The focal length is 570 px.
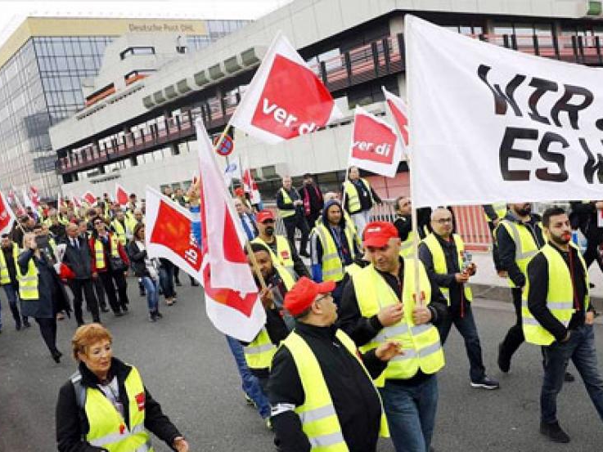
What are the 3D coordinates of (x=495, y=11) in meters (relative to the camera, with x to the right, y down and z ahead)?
(8.28, -9.16, 23.61)

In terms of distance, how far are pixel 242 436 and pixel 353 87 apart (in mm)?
20354

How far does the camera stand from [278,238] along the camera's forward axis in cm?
605

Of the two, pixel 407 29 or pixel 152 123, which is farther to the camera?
pixel 152 123

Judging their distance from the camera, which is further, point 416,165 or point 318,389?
point 416,165

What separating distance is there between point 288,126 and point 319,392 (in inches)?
133

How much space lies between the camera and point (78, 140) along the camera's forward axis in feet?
170

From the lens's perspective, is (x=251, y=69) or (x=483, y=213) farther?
(x=251, y=69)

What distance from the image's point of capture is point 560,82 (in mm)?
3455

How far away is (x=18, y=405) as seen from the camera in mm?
6777

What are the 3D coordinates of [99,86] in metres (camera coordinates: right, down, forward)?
(-17.38, -12.16, 51.68)

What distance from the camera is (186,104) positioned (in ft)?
118

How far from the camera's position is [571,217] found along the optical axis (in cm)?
716

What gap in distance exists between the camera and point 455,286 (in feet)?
16.1

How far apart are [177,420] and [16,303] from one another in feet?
24.3

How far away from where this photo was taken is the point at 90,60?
77.6 m

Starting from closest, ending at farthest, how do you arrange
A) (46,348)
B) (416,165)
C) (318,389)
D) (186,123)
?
(318,389)
(416,165)
(46,348)
(186,123)

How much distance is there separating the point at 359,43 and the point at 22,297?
17.7 metres

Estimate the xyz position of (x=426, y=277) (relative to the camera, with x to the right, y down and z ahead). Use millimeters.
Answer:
(814, 335, 3629)

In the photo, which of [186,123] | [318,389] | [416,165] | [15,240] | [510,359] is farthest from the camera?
[186,123]

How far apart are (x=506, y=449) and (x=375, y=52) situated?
19.2m

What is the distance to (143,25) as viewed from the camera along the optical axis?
80611 mm

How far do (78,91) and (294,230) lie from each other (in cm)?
7161
